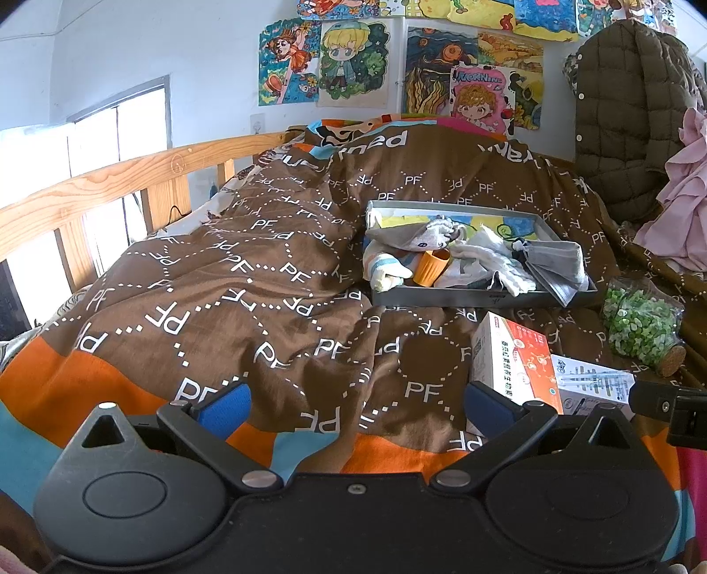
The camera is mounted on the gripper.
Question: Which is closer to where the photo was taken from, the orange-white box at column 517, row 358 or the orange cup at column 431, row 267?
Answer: The orange-white box

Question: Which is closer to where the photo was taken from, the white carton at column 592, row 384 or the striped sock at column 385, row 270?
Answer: The white carton

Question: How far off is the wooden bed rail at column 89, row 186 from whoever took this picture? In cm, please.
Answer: Around 31.4 centimetres

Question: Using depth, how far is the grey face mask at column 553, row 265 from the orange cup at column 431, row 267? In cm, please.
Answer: Around 17.0 centimetres

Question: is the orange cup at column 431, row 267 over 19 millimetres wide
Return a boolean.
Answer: True

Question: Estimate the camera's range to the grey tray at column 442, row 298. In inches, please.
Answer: Around 16.3 inches

